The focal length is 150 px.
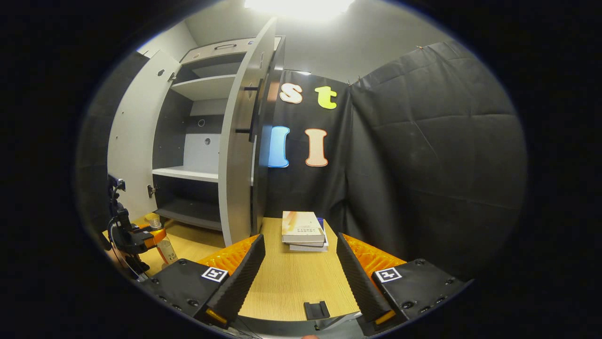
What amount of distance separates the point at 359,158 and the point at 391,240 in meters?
0.683

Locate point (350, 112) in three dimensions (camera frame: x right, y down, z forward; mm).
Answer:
(435, -607, 1173)

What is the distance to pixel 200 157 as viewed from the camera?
73.2 cm

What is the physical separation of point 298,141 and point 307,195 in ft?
1.494

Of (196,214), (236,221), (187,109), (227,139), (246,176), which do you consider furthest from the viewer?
(187,109)

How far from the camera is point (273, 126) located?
0.994 metres

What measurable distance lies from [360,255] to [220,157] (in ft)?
0.831

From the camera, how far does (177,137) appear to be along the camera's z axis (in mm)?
605

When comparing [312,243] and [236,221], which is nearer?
[236,221]

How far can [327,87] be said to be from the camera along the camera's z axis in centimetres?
115.2

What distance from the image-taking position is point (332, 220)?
115.1 centimetres

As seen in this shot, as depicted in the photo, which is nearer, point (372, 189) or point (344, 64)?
point (372, 189)

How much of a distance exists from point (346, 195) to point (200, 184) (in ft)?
3.391

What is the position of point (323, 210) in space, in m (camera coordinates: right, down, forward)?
(0.178, 0.338, 1.144)

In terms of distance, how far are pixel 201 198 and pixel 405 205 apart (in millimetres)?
1144

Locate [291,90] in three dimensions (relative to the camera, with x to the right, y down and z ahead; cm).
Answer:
(-7.4, -75.2, 103.8)

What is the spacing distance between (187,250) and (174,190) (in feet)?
1.316

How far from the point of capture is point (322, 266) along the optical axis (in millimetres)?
482

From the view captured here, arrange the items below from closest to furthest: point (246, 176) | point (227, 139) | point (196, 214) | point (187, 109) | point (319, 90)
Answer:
point (227, 139) → point (246, 176) → point (196, 214) → point (187, 109) → point (319, 90)

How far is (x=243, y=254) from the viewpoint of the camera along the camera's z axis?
0.103m

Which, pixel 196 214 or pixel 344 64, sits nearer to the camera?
pixel 196 214

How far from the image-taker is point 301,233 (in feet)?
1.974

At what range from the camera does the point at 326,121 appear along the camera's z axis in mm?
1137
